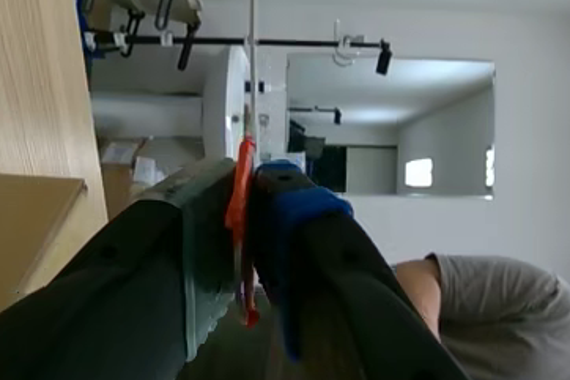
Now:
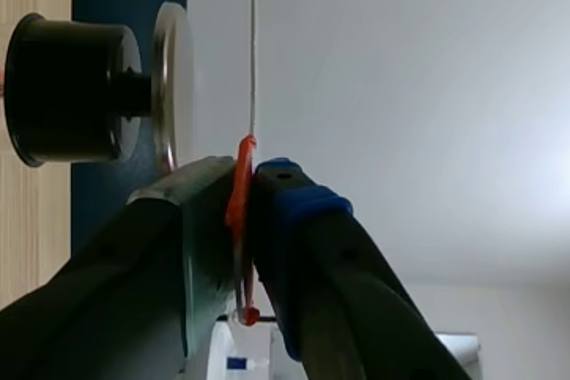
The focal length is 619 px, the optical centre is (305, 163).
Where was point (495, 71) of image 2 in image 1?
out of view
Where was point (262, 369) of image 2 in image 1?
[279, 92]
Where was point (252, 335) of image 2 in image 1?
[268, 58]
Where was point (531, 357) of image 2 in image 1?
[544, 83]
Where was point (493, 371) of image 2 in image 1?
[505, 96]
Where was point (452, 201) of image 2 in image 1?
out of view
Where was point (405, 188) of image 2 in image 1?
out of view
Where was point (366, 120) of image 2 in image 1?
out of view
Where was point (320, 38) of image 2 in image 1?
out of view
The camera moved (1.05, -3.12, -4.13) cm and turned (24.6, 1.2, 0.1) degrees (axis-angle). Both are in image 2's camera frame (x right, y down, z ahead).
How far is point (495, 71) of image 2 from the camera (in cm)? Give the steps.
In image 1: out of view, so can't triangulate
Depth ≈ 137.4 cm
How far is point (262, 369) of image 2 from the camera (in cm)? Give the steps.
In image 1: (279, 92)
Lens distortion: small
With the camera's turn undone = (279, 92) rotated by (-24.6, -1.2, -0.1) degrees = (264, 365)
Shift in y = 365 − 369 = -4 px, too small to triangulate
Depth ≈ 248.4 cm
